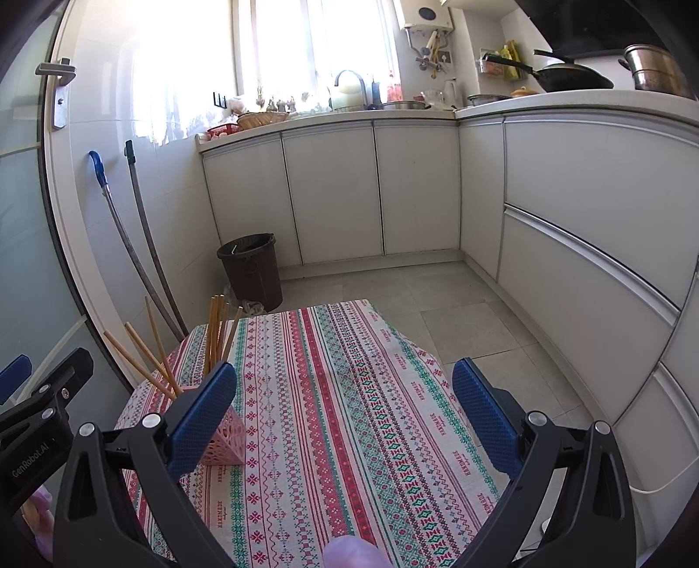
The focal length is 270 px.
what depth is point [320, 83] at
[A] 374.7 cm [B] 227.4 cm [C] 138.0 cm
[C] 138.0 cm
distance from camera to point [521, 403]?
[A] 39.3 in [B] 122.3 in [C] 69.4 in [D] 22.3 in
[D] 22.3 in
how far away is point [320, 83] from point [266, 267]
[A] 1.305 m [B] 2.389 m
[A] 1.305 m
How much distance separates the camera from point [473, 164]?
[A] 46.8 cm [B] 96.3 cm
[B] 96.3 cm
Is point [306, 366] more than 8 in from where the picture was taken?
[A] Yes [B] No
[A] Yes
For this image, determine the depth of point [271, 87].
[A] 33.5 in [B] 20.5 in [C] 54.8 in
[C] 54.8 in
